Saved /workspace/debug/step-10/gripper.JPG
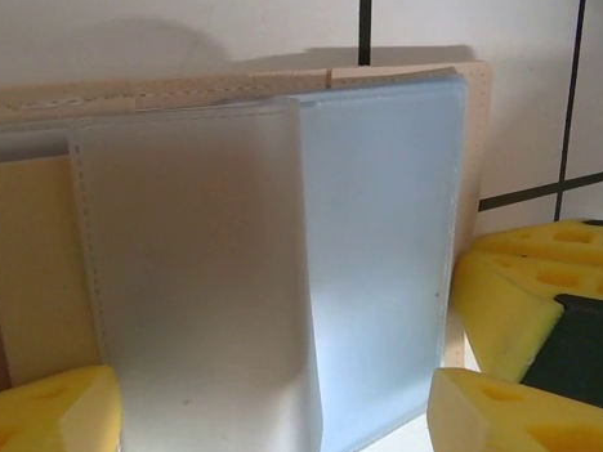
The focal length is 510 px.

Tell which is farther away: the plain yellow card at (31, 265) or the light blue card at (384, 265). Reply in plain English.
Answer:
I'd go with the light blue card.
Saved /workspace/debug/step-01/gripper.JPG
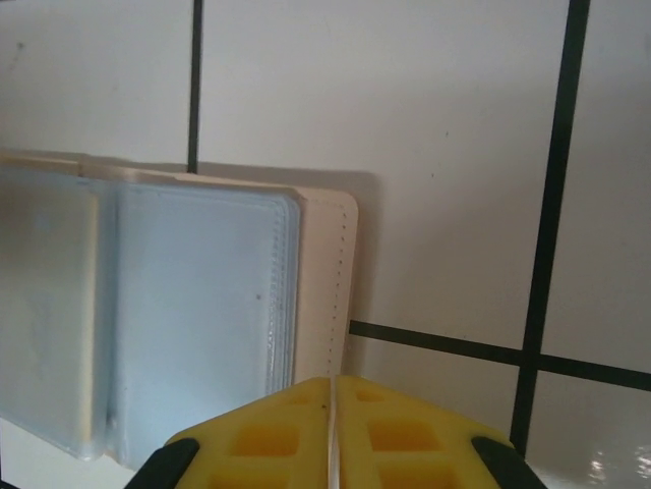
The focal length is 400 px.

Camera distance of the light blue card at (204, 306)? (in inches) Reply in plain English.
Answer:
Estimated at 4.6 in.
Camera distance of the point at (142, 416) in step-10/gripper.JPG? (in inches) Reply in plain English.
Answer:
Looks like 3.8 in.
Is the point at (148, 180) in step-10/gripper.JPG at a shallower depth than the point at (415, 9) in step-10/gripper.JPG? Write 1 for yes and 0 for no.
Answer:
1
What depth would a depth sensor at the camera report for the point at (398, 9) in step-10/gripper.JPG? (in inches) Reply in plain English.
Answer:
Maybe 5.0 in.
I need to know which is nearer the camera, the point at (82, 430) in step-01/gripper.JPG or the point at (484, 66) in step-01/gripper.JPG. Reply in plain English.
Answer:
The point at (484, 66) in step-01/gripper.JPG is in front.
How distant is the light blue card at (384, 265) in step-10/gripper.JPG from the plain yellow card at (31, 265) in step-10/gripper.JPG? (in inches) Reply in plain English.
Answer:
I'd say 3.2 in.
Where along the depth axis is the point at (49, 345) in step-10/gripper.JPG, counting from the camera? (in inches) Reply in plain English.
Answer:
Around 3.4 in.
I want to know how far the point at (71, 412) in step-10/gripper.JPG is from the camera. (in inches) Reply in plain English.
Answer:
It's roughly 2.9 in from the lens.
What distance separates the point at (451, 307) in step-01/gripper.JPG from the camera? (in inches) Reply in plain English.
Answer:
Estimated at 3.9 in.
